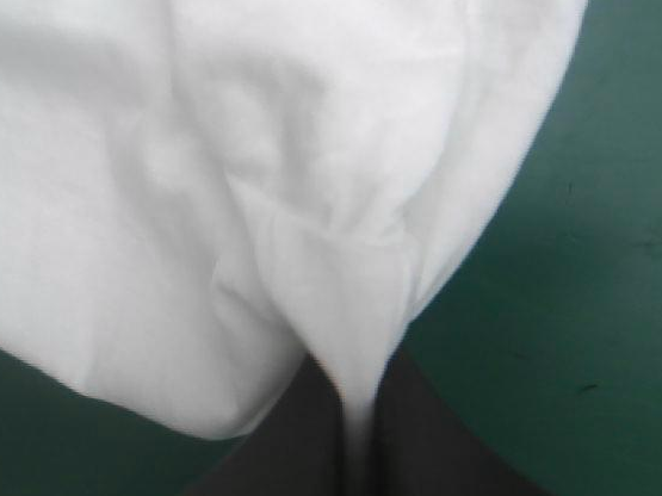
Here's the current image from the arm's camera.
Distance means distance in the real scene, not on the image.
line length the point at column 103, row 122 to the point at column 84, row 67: 1.4 cm
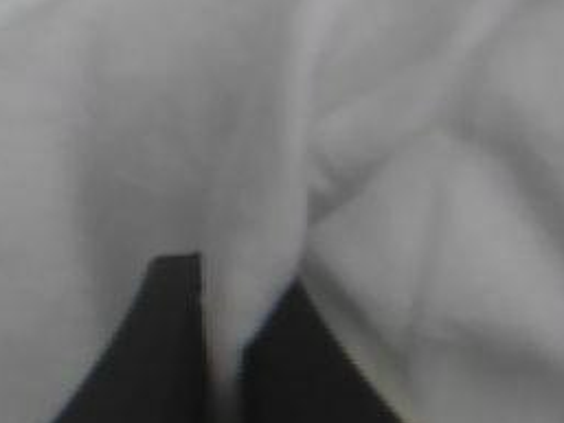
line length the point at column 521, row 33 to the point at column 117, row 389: 6.9 cm
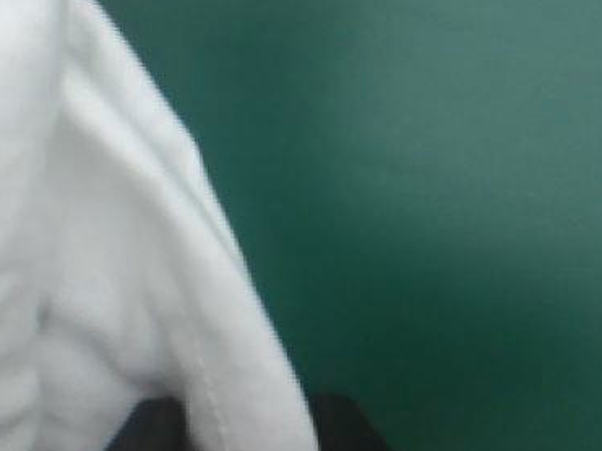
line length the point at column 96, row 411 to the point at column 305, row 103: 5.4 cm
